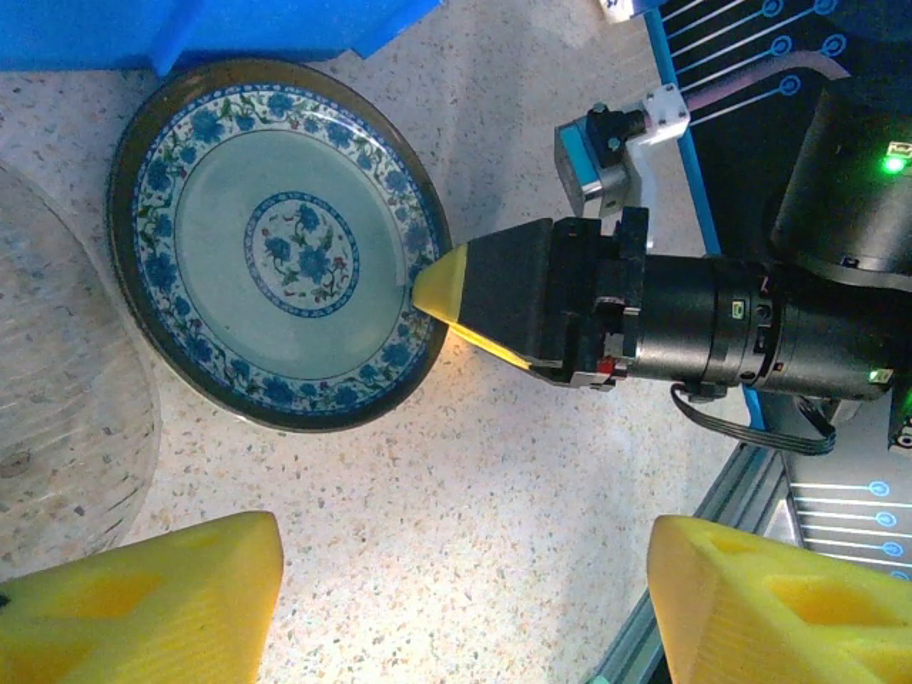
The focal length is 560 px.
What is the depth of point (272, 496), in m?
0.216
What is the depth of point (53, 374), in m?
0.171
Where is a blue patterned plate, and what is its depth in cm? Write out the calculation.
Pixel: (277, 224)
Edges: (279, 63), (279, 426)
Apparent span = 426 - 63 = 363 px
True span ~ 14.5 cm
Depth = focal length * true span / apparent span = 560 * 14.5 / 363 = 22.4 cm
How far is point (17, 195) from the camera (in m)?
0.170
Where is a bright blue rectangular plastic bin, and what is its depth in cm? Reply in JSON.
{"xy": [46, 34], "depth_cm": 15.8}
